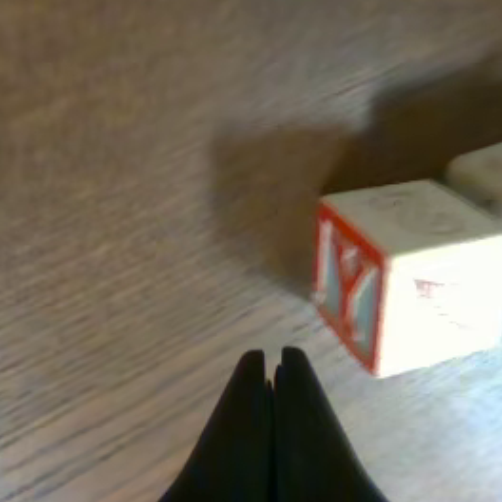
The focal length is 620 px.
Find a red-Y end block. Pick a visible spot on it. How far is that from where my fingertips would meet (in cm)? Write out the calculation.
Where the fingertips would meet: at (273, 381), depth ≈ 9.5 cm
Red-Y end block: at (417, 276), depth ≈ 12.7 cm
Ahead = object depth - fingertip depth = 12.7 - 9.5 = 3.2 cm
Right of the fingertips ≈ 2.9 cm
Down from the fingertips ≈ -1.0 cm
Distance = √(ahead² + right² + down²) = √(3.2² + 2.9² + (-1.0)²) = 4.4 cm
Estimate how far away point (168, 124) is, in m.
0.13
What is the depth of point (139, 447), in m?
0.15
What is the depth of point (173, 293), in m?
0.14
